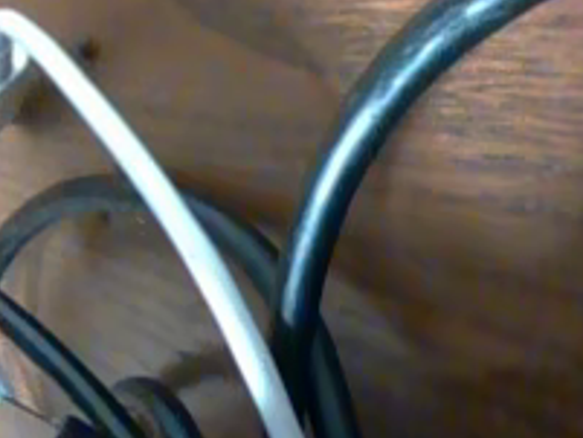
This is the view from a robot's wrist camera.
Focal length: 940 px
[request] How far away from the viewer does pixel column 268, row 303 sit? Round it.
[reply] 4 inches
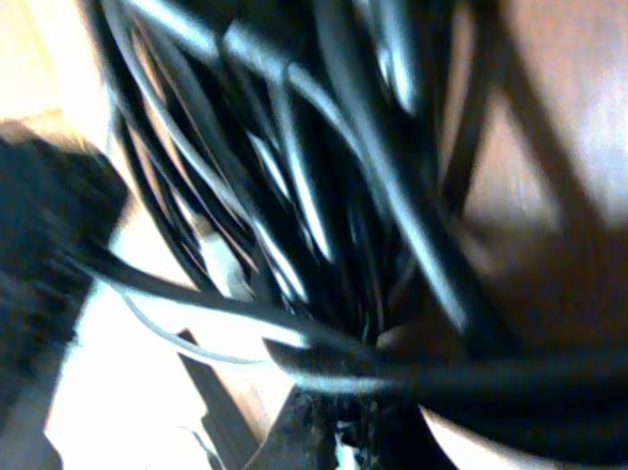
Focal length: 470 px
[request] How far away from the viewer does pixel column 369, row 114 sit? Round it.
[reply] 3 inches
